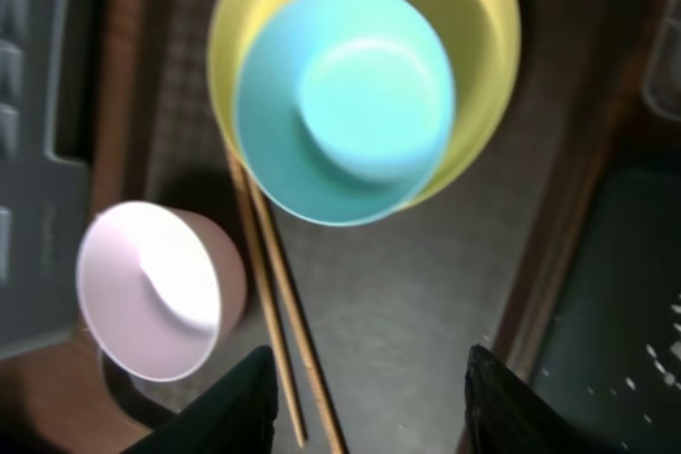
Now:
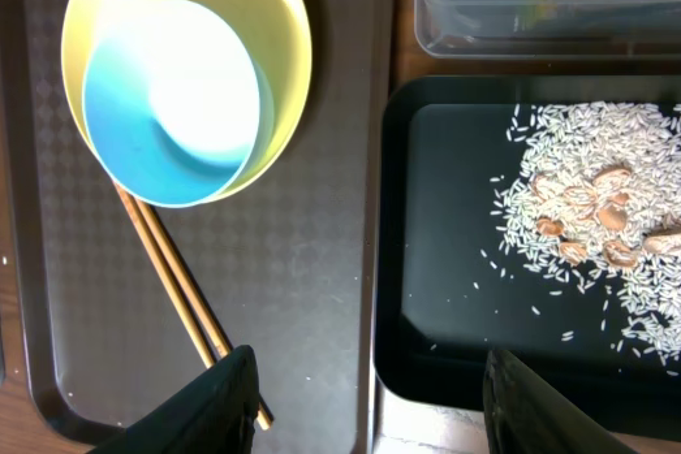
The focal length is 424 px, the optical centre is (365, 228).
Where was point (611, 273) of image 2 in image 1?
out of view
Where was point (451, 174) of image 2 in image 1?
[637, 253]
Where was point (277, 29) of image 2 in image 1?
[470, 40]
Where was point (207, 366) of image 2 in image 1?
[290, 384]
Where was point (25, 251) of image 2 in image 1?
hidden
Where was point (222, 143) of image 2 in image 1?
[367, 153]
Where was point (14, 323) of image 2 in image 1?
hidden
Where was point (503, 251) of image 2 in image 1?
[678, 356]
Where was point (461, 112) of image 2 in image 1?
[672, 185]
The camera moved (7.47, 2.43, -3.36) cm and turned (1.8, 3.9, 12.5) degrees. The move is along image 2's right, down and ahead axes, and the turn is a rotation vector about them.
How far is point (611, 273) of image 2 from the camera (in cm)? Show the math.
In image 1: out of view, so can't triangulate
Depth ≈ 24.9 cm
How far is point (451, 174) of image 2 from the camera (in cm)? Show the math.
In image 1: (637, 253)
Lens distortion: small
Corrected for the turn = (637, 253) rotated by (-1.8, -3.9, -12.5) degrees = (599, 211)
Disparity in x = 599 - 451 = 148 px
Pixels from centre = 599 - 365 = 234 px
Depth = (focal length · move right - pixels from centre · move ahead) / disparity = (424 · 7.47 - 234 · (-3.36)) / 148 = (3167.28 - (-786.24)) / 148 = 3953.52 / 148 = 26.7 cm
